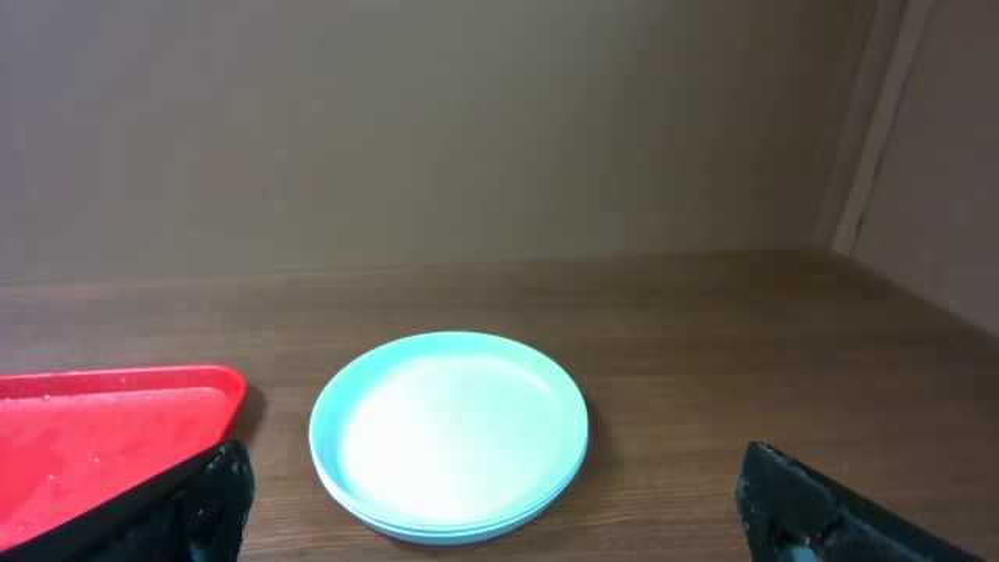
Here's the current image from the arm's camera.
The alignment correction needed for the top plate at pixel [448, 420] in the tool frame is 3.4cm left and 16.9cm down.
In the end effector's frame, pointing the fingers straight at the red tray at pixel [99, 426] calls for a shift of 28.9cm left and 17.7cm down.
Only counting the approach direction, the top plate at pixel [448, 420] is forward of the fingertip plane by 21.2cm.
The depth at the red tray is 36.4cm.
